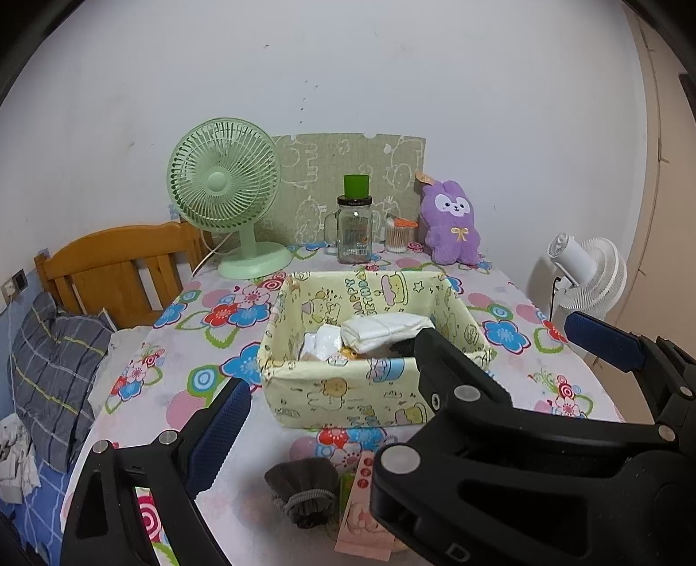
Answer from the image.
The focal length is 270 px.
Subtracting the depth of pixel (379, 504) from that of pixel (351, 259) gives 53.1 cm.
The range from the camera to pixel (212, 140) is 37.3 cm.
Measured from the camera, pixel (192, 289) is 50.5 cm away.
The 3D distance between pixel (212, 140) and pixel (379, 504) comes to 49.7 cm.
The z-distance from the camera to pixel (140, 328) is 50.8 cm.
Pixel (301, 249) is at a depth of 67.3 cm.
The Euclidean distance from pixel (140, 328) to pixel (301, 249) measures 45.5 cm.
